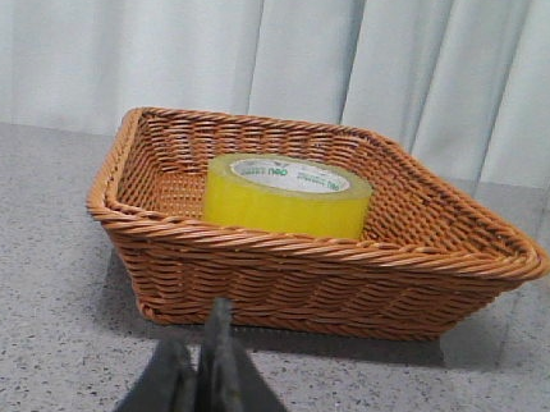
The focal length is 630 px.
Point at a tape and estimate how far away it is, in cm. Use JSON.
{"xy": [287, 195], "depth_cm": 37.8}
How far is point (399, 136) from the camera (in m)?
0.781
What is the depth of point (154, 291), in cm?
32.5
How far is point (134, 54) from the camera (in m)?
0.736
